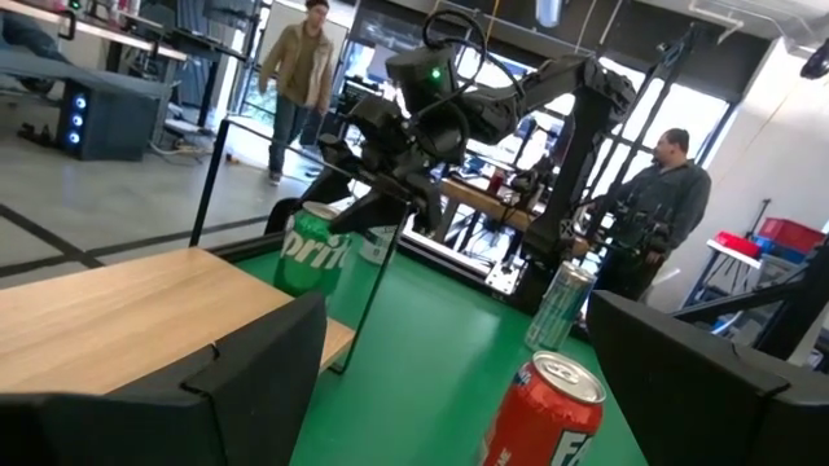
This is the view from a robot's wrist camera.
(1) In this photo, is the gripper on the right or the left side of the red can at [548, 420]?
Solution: Left.
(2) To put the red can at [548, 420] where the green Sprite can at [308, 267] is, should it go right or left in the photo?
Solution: Left.
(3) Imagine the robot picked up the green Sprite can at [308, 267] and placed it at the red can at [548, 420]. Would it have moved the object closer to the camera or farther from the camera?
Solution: Closer.
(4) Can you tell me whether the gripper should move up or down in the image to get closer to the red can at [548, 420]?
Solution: Down.
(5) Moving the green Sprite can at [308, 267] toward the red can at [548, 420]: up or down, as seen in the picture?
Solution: Down.
